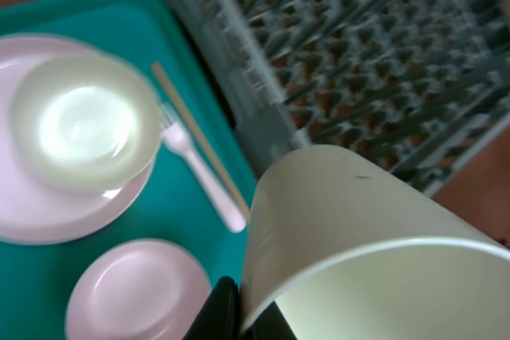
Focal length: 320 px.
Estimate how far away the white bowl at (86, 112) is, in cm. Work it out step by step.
Real size: about 11.7 cm
Opposite edges: (86, 54), (86, 189)
Apparent size = 189 - 54 = 135 px
Distance = focal length * real size / apparent size = 320 * 11.7 / 135 = 27.7 cm
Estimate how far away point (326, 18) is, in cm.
41.5
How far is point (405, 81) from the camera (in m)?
0.46
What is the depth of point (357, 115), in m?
0.42
